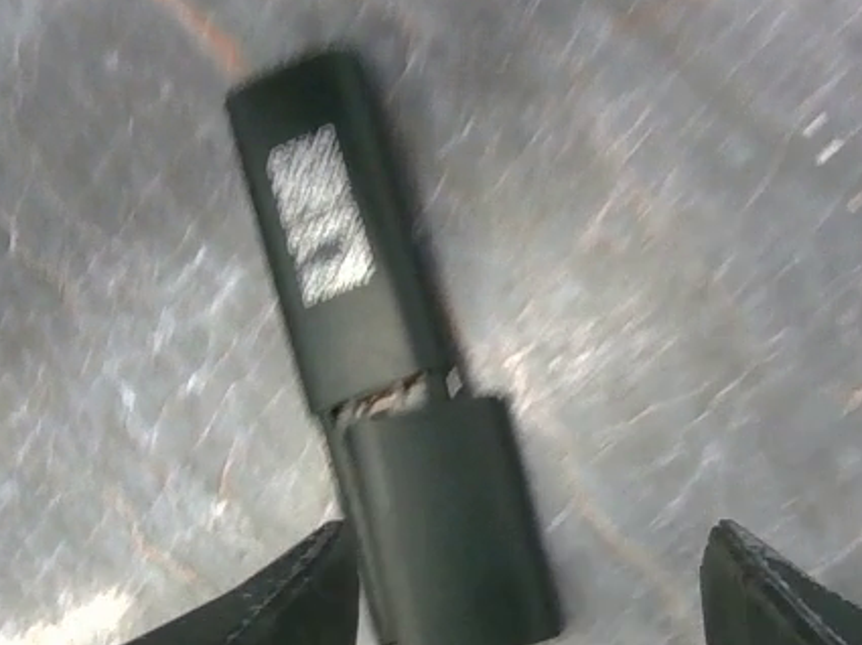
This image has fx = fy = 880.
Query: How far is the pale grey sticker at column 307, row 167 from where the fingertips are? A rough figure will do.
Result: Something like 0.12 m.
